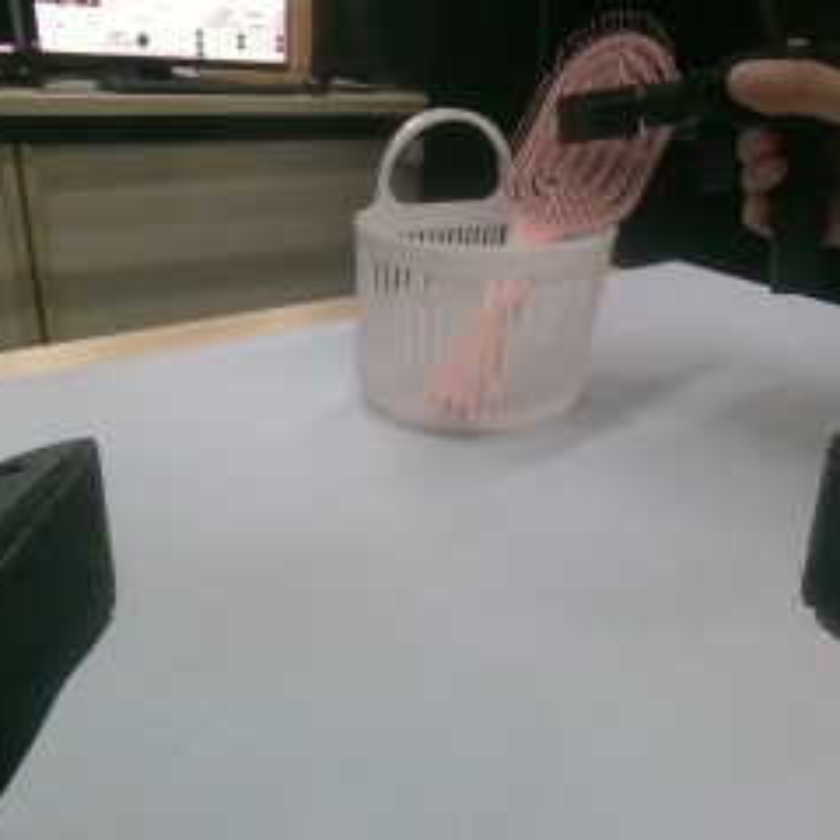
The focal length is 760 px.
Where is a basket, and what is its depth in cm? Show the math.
Location: (477, 309)
Opposite edges: (359, 251), (596, 300)
Size in the image = √((596 - 359)² + (300 - 251)²) = 242 px
True size ≈ 11.7 cm
Distance from the camera = focal length · true size / size in the image = 760 · 11.7 / 242 = 36.7 cm
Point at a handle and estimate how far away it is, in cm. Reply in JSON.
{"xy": [446, 113], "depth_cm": 37.6}
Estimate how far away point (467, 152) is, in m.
1.449
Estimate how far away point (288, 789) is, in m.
0.190
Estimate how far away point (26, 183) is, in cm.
134.2
